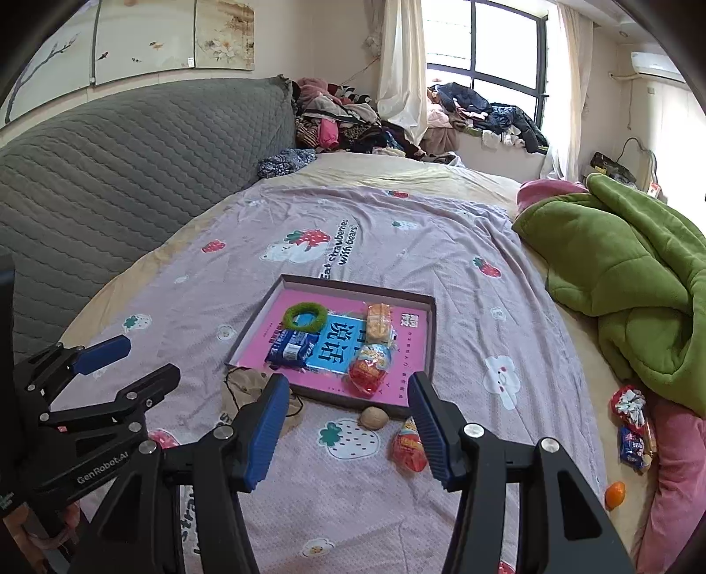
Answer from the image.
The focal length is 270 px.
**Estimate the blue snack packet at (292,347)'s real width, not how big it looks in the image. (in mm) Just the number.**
62

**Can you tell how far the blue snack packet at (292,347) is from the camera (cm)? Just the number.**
39.7

